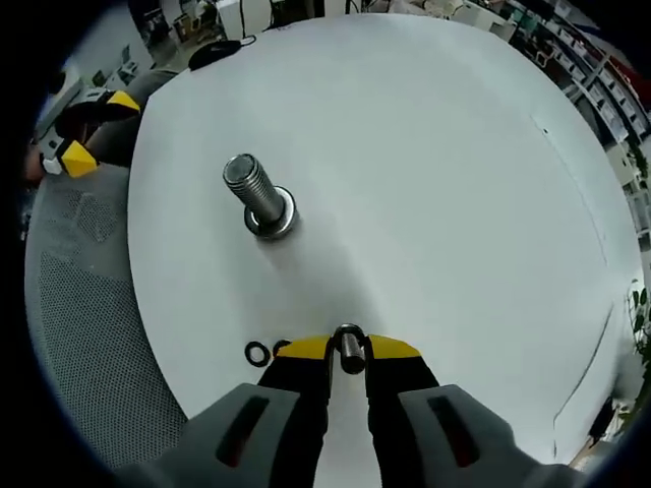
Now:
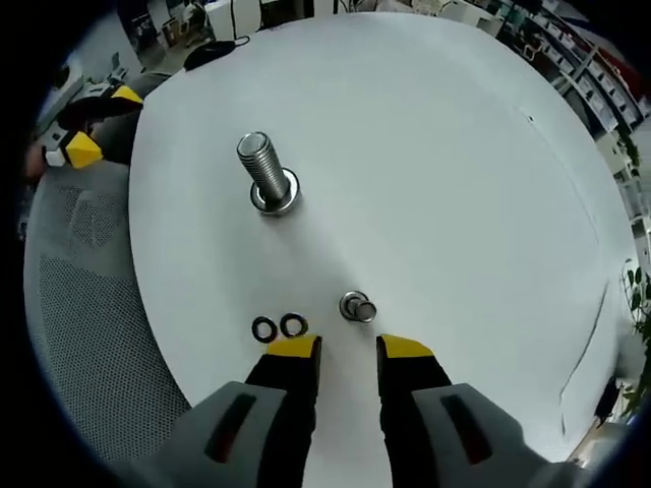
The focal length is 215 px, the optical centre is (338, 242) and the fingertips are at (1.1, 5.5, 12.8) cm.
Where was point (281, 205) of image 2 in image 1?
[277, 228]
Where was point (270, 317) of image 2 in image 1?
[263, 342]
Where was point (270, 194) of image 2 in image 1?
[264, 217]
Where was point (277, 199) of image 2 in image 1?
[272, 222]
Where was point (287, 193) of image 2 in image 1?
[282, 215]
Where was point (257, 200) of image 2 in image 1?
[252, 223]
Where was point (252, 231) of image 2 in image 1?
[247, 254]
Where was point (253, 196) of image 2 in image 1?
[247, 219]
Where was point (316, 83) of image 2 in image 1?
[321, 88]
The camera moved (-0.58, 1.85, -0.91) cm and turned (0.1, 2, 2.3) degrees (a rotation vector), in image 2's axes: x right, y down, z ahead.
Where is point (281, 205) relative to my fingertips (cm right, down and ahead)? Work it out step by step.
Same point in image 1: (277, 228)
Lens distortion: small
Without the rotation = (277, 228) rotated by (-0.1, -2, -2.3) degrees = (268, 231)
Shift in y = 231 − 205 = 26 px
Pixels from centre = 231 − 242 = -11 px
Depth = (focal length × move down − pixels from centre × move ahead) / shift = (215 × 1.85 − (-11) × (-0.91)) / 26 = (397.75 − 10.01) / 26 = 387.74 / 26 = 14.9 cm
Right of the camera ≈ -4.1 cm
Down from the camera ≈ -2.6 cm
From the fingertips = (right, down, depth) − fingertips = (-4.1, -2.6, 14.9) − (1.1, 5.5, 12.8) = (-5.2, -8.1, 2.1) cm
Between the fingers? no
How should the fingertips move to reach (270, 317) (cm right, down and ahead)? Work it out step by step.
Same point in image 1: (263, 342)
Lens distortion: too large to triangulate
Depth ≈ 13.9 cm
Right of the camera ≈ -4.8 cm
Down from the camera ≈ 5.3 cm
From the fingertips = (right, down, depth) − fingertips = (-4.8, 5.3, 13.9) − (1.1, 5.5, 12.8) = (-5.9, -0.2, 1.1) cm
Between the fingers? no
